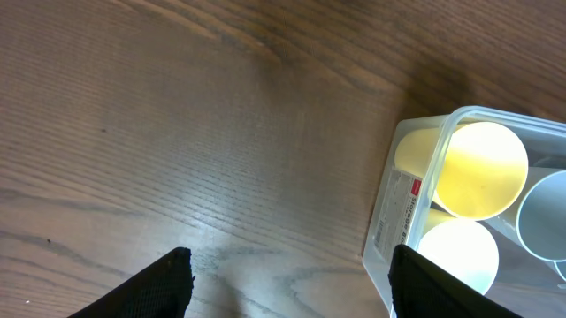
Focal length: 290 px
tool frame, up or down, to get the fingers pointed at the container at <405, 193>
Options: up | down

down

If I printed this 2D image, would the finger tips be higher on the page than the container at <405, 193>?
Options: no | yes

no

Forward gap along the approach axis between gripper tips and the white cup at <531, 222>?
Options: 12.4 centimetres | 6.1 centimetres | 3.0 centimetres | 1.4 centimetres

12.4 centimetres

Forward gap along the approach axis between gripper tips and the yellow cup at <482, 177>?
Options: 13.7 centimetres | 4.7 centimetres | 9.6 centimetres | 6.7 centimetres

13.7 centimetres

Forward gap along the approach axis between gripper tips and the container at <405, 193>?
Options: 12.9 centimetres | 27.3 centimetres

12.9 centimetres

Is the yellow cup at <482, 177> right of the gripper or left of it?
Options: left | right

right

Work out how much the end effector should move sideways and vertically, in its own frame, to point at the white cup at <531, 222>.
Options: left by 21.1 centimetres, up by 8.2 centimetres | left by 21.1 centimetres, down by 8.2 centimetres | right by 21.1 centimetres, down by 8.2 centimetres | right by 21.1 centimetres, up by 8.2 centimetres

right by 21.1 centimetres, down by 8.2 centimetres

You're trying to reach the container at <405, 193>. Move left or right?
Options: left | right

right

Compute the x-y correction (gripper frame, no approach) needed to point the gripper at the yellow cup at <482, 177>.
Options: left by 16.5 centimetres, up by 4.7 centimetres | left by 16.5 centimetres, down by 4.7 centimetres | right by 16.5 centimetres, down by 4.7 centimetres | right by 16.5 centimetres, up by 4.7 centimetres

right by 16.5 centimetres, down by 4.7 centimetres

